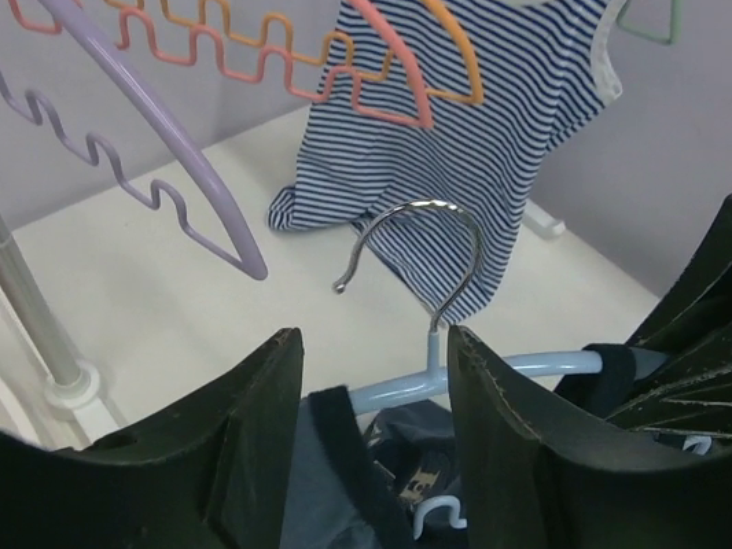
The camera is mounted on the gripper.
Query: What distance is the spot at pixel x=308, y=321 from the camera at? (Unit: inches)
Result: It's about 26.8 inches away.
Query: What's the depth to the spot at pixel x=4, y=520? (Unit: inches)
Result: Approximately 1.5 inches.
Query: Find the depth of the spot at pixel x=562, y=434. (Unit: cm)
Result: It's about 7.8 centimeters away.
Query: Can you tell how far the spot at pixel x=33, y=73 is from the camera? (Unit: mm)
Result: 608 millimeters.
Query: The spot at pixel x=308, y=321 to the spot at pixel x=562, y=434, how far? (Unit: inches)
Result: Estimated: 24.1 inches.
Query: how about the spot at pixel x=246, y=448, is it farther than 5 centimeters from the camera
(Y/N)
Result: Y
